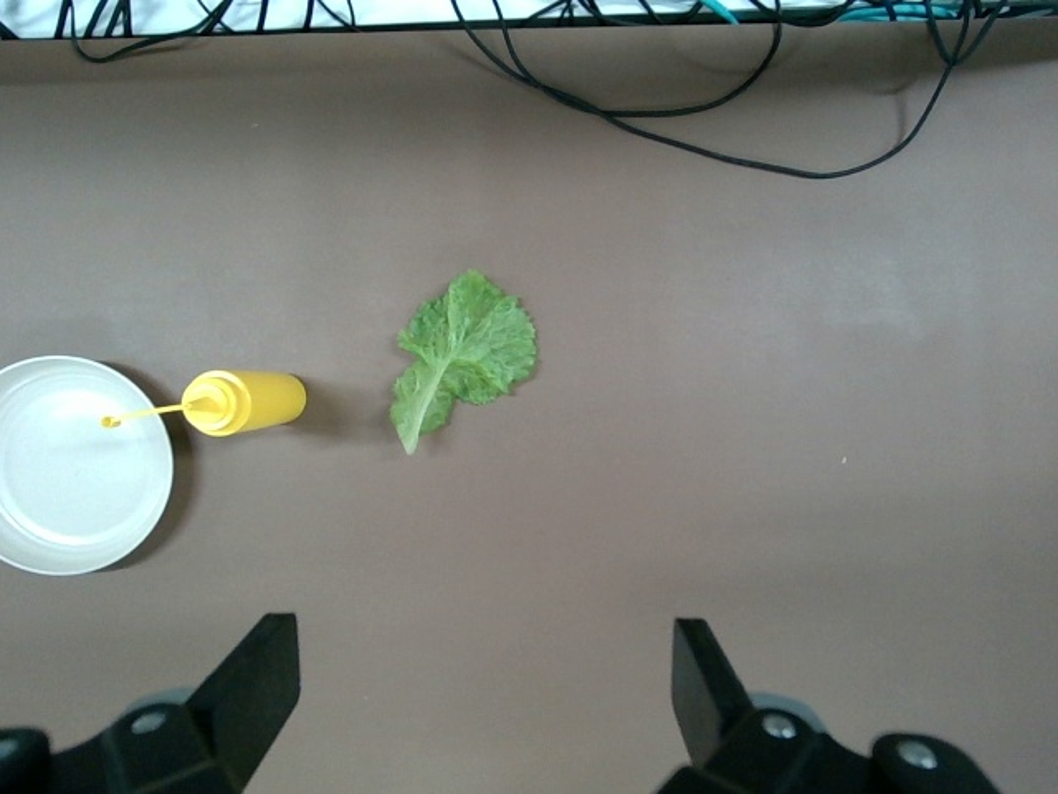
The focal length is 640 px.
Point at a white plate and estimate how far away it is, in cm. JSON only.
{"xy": [86, 487], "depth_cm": 59.0}
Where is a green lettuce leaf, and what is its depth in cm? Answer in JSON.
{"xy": [471, 338], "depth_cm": 58.8}
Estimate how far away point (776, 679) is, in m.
0.620
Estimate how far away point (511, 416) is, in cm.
60.9
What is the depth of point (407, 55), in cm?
59.8
